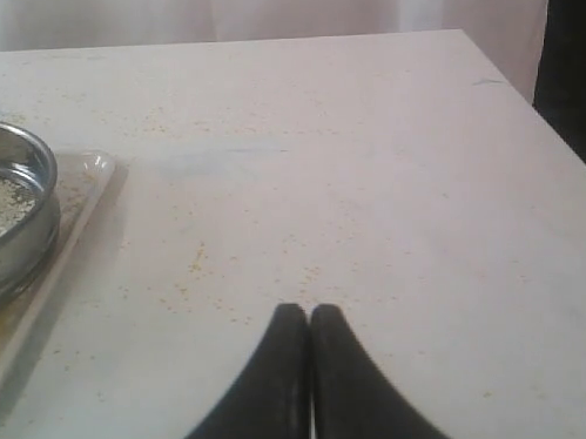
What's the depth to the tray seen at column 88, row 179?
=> roughly 46.0 centimeters
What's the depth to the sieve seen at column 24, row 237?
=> roughly 33.5 centimeters
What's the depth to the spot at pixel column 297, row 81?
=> roughly 60.6 centimeters
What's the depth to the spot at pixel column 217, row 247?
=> roughly 39.4 centimeters
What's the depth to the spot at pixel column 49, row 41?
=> roughly 73.2 centimeters
